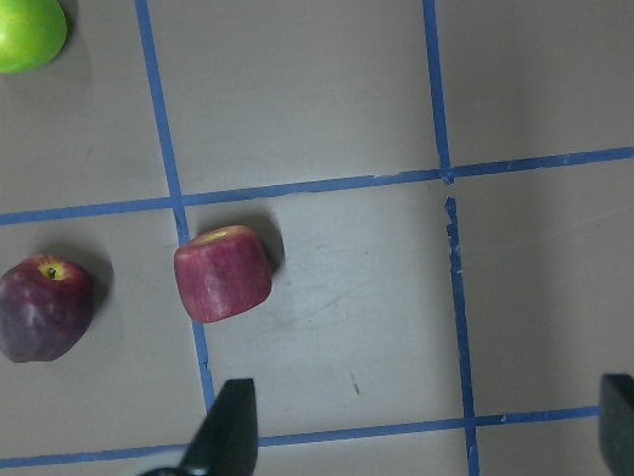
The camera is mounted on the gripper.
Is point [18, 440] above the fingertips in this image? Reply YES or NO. NO.
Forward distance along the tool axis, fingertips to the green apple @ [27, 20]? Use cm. 28.1 centimetres from the fingertips.
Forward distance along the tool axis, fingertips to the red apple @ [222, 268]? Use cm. 27.7 centimetres from the fingertips.
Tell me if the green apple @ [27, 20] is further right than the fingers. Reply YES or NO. NO.
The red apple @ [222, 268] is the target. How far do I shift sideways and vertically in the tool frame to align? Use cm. The gripper should go 13.8 centimetres to the left and 3.9 centimetres down.
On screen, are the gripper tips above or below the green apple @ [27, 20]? In the camera image, the gripper tips are below the green apple @ [27, 20].
